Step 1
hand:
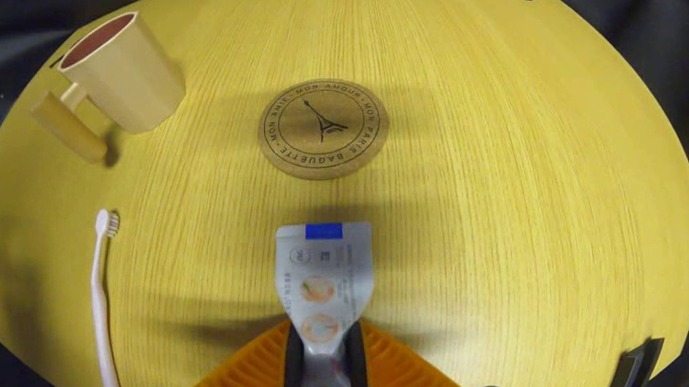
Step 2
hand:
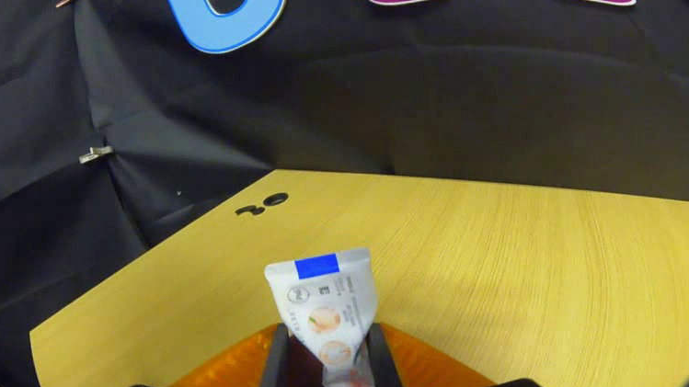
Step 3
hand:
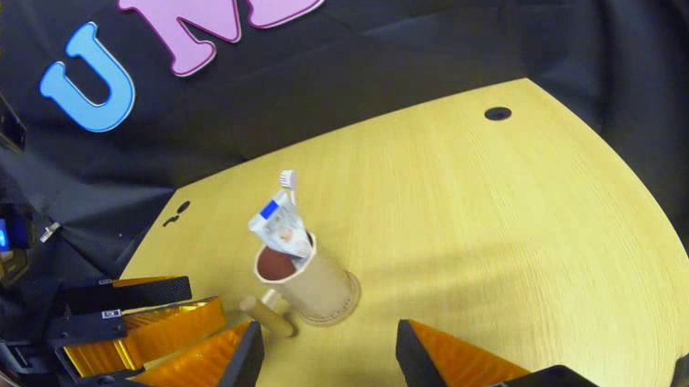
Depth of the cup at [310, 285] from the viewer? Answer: 28.8 centimetres.
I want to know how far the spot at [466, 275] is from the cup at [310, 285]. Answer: 17.4 centimetres.
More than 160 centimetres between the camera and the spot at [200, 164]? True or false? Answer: False.
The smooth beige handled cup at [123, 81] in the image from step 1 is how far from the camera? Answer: 16.6 centimetres.
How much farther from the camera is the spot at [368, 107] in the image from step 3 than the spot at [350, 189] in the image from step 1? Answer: 45.5 centimetres.
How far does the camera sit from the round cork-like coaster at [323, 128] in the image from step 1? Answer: 20.8 centimetres.
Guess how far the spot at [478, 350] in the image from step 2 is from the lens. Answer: 20.2 centimetres.
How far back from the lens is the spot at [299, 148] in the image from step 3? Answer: 72.8 centimetres.
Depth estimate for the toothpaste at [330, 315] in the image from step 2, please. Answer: 13.0 centimetres.
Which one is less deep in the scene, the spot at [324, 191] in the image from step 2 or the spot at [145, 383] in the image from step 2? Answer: The spot at [145, 383] in the image from step 2.
